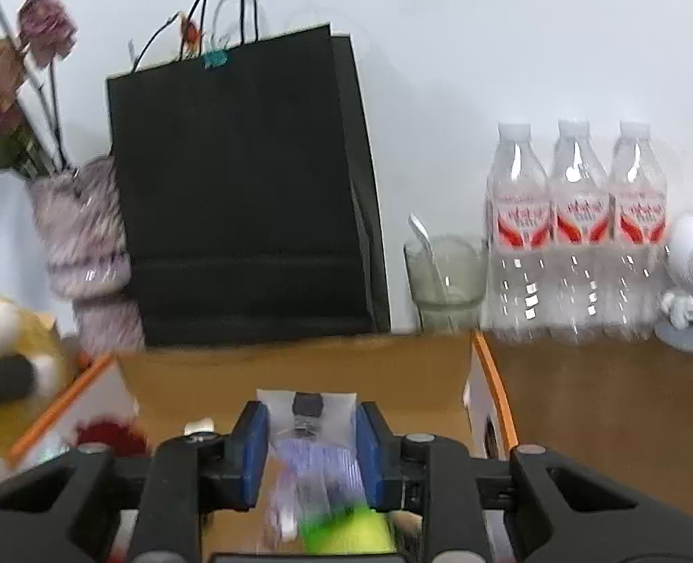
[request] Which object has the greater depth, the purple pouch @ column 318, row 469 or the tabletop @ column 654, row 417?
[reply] the tabletop
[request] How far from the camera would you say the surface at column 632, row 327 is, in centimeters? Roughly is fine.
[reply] 49 cm
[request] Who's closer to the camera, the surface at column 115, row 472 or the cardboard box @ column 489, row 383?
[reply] the surface at column 115, row 472
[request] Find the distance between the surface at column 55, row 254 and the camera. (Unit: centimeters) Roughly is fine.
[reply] 51 cm
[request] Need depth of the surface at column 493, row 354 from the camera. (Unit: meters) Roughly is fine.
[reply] 0.50 m
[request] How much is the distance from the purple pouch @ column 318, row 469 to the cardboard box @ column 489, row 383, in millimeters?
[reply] 130 mm
